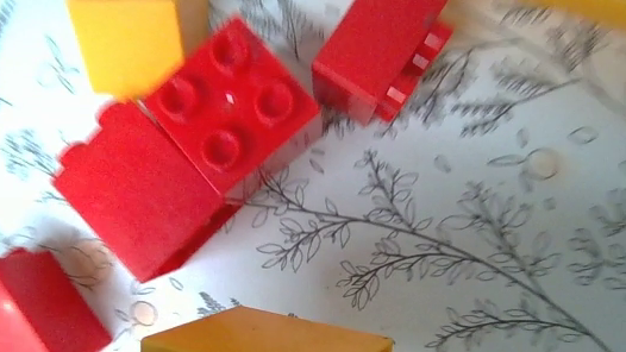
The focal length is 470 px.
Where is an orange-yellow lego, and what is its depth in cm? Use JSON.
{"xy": [141, 16], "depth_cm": 12.4}
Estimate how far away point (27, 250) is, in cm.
15.8
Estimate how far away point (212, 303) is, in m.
0.15
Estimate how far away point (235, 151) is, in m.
0.11
